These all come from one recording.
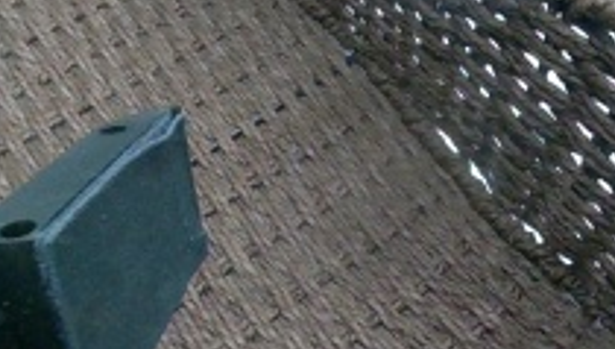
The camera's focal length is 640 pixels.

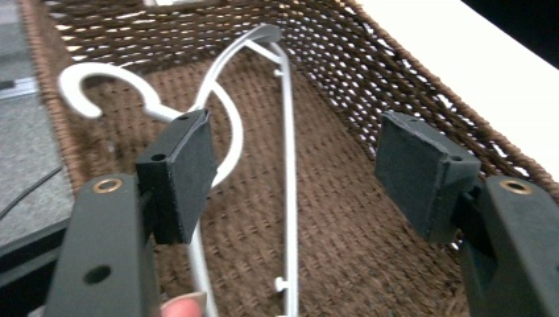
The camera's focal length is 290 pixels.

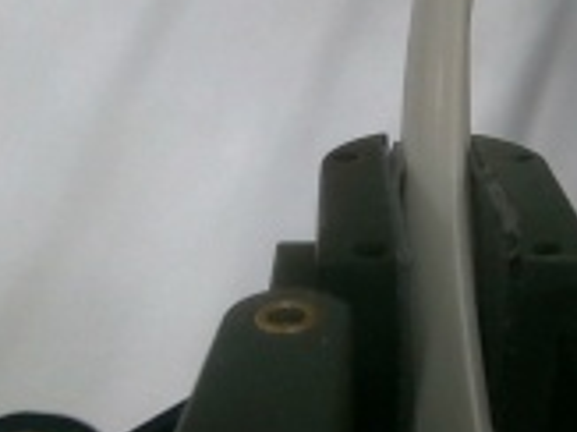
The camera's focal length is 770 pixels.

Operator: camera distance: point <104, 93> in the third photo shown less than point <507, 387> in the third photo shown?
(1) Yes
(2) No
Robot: (2)
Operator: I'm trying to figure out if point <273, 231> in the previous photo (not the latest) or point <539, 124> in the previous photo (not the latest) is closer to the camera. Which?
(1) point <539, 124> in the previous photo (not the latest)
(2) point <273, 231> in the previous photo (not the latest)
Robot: (2)
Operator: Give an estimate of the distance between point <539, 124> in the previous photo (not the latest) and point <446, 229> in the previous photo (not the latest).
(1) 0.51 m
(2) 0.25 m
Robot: (1)
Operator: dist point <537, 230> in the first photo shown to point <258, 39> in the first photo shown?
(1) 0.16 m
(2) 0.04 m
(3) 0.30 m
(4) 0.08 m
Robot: (1)
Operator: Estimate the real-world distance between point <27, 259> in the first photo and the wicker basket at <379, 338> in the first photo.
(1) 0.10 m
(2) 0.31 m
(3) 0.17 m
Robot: (3)
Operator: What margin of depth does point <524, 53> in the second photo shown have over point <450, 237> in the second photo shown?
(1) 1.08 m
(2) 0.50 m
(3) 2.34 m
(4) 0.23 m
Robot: (2)
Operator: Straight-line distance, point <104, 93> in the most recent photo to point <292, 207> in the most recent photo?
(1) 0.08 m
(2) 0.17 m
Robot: (1)
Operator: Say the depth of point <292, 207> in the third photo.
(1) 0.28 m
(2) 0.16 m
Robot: (1)
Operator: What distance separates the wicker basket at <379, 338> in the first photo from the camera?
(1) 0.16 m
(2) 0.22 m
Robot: (2)
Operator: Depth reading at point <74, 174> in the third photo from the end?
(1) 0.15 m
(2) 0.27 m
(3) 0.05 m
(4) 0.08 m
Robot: (4)
